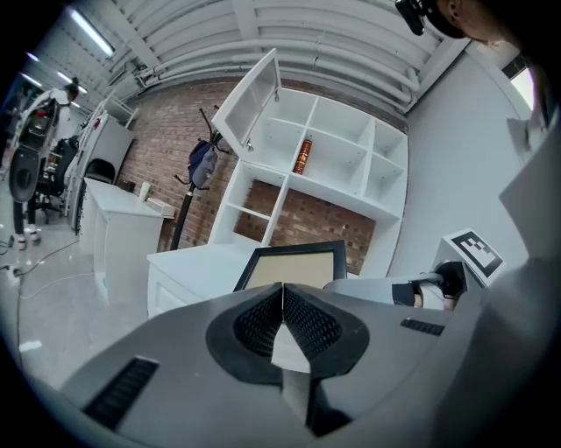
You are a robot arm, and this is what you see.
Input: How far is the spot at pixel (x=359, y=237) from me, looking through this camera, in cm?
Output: 94 cm
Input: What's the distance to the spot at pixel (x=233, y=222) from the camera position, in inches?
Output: 34 in
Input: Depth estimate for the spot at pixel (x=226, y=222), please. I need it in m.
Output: 0.77 m
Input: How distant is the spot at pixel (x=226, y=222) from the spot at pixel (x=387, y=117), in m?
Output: 1.90 m
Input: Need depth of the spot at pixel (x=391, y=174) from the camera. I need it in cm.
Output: 74 cm
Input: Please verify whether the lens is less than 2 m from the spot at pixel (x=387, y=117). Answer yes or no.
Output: yes
